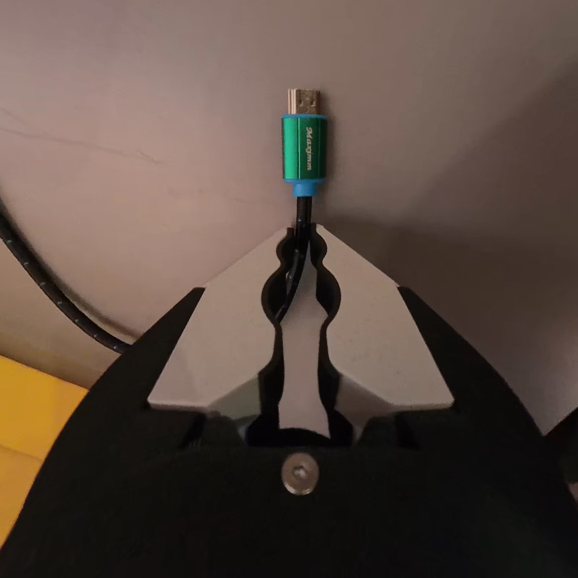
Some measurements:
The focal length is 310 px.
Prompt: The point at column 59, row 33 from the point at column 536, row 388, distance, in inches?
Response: 11.8

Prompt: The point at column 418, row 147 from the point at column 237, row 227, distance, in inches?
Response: 3.7

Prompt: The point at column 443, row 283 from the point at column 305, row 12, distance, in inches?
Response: 5.4

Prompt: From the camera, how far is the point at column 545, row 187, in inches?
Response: 4.9

